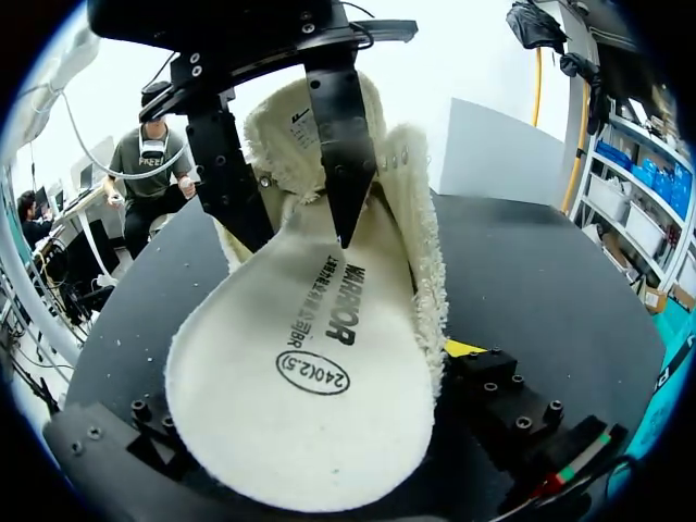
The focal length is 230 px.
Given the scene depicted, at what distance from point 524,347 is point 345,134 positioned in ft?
0.52

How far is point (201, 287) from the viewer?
14.8 centimetres

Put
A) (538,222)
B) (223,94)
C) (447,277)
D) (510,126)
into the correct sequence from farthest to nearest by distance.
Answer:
(538,222), (510,126), (447,277), (223,94)

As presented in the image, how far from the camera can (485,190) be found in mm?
300

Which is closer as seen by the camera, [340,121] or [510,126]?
[340,121]

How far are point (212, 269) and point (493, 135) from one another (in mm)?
374

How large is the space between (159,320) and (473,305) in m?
0.22

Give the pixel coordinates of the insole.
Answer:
[317, 404]

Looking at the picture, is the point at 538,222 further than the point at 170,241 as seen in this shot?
Yes

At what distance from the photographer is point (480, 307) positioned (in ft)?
0.46

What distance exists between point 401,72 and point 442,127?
2.908 feet

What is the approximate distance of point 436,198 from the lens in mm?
288

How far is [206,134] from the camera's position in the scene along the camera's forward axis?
0.07 metres

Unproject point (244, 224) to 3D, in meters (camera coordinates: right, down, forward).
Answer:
(-0.048, -0.015, 0.097)

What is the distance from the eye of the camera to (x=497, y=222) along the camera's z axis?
24.2 cm

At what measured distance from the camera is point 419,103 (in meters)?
0.31

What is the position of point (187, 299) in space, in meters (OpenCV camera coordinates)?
(-0.119, 0.030, 0.137)

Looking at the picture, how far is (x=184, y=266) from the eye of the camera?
0.17 m
